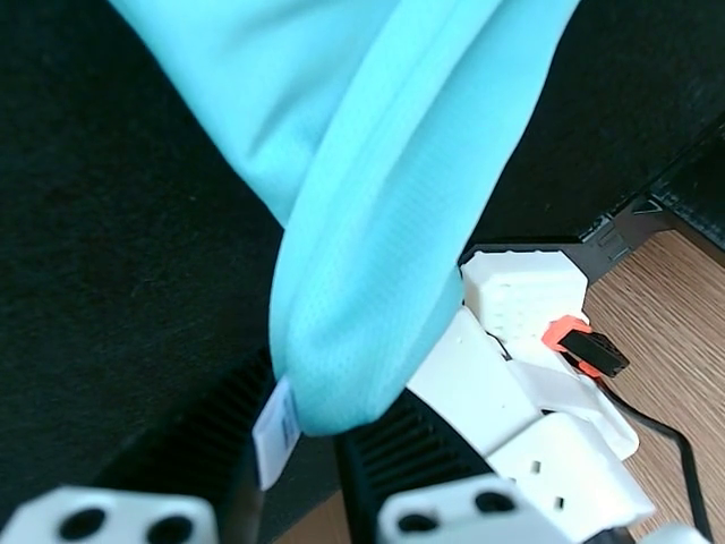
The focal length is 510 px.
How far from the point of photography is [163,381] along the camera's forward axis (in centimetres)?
19.5

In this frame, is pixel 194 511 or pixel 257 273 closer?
pixel 194 511

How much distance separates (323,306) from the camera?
0.106 m

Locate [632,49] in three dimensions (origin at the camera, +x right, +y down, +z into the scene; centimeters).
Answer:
(9.4, -7.1, 17.1)

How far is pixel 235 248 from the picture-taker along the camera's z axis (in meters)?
0.167

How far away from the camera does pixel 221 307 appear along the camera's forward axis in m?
0.182

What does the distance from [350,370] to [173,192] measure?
77mm

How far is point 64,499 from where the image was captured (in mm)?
73

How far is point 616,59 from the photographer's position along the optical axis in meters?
0.172

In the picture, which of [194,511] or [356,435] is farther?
[356,435]

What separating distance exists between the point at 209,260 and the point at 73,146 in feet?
0.171

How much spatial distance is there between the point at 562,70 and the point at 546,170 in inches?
1.59

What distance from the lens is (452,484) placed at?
0.081 m

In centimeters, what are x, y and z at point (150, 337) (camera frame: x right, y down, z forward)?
(-6.9, 2.5, 17.9)

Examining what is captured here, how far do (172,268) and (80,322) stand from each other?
0.034 m

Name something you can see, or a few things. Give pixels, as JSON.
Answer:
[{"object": "turquoise shirt", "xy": [374, 215]}, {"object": "wooden floor", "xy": [668, 340]}]

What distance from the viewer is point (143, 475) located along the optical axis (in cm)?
8.0

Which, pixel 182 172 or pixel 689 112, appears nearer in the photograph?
pixel 182 172
